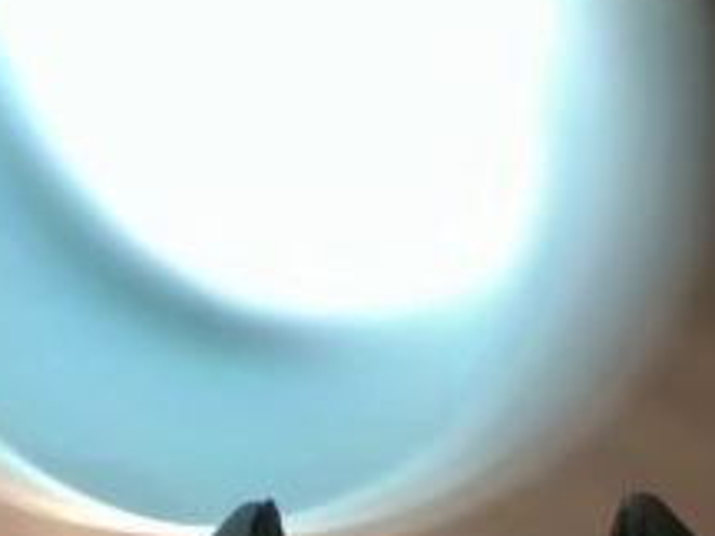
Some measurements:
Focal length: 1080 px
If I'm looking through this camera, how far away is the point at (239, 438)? Roughly 198 mm from the viewpoint.
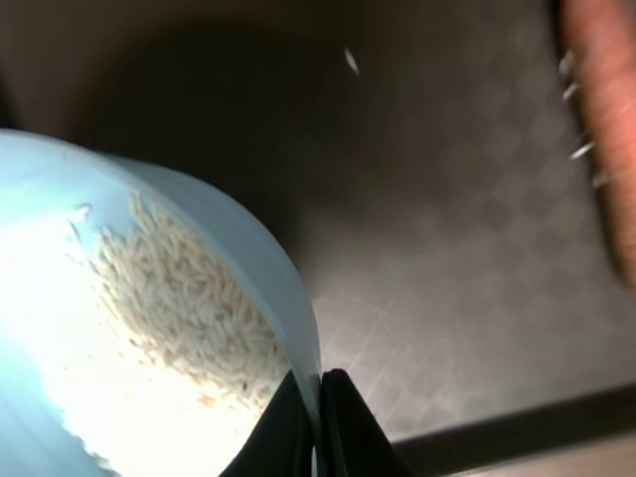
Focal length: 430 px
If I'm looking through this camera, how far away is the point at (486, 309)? Roughly 177 mm from the viewpoint.
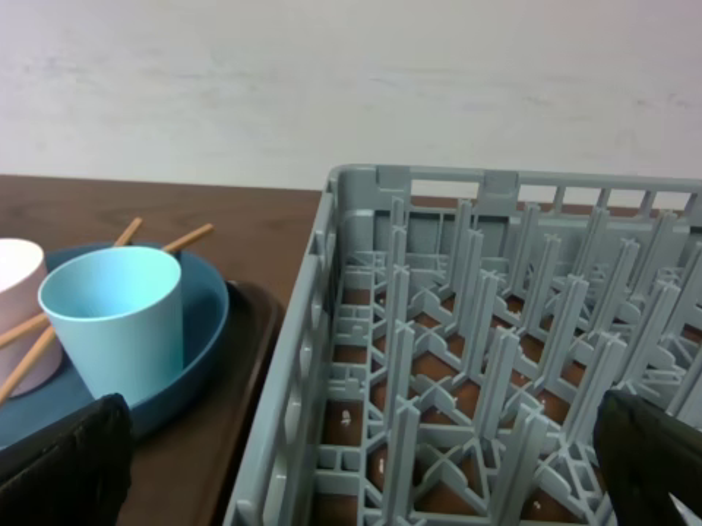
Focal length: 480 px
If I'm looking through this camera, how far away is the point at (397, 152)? Roughly 584 mm from the viewpoint.
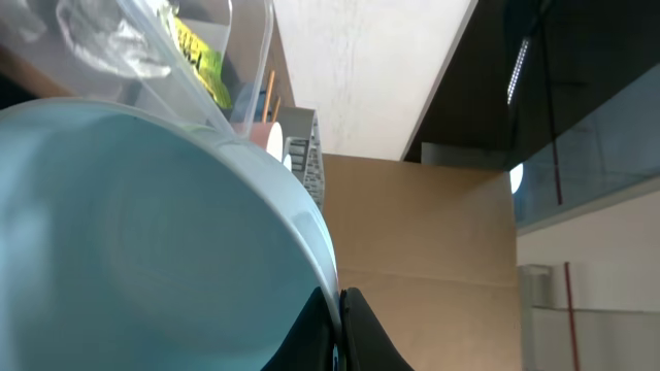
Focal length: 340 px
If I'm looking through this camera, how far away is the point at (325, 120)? Roughly 1016 mm from the viewpoint.
